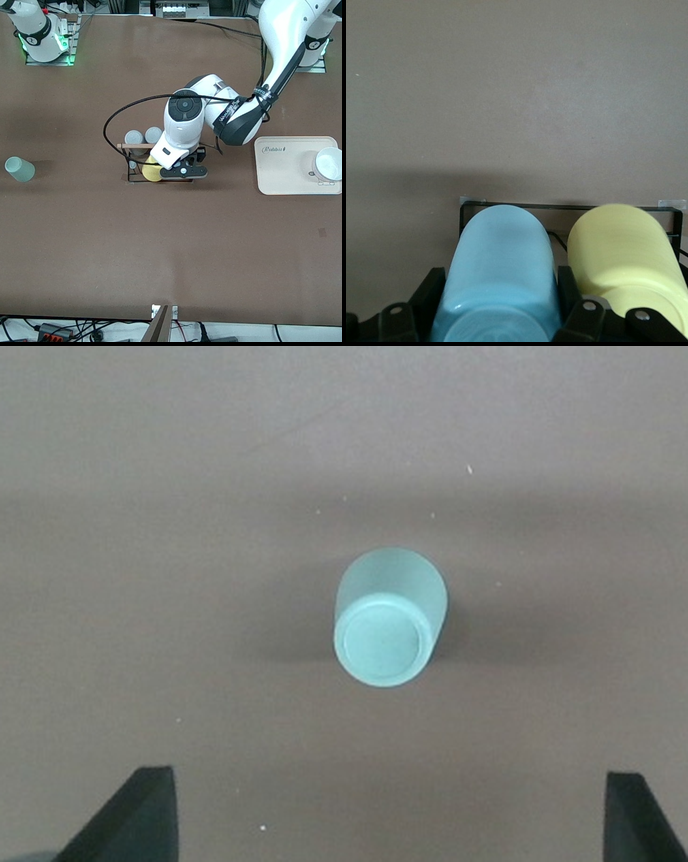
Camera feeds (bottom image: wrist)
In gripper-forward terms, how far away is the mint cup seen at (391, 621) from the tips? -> 24.8 centimetres from the fingertips.
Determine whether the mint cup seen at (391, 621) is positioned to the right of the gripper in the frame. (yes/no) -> No.
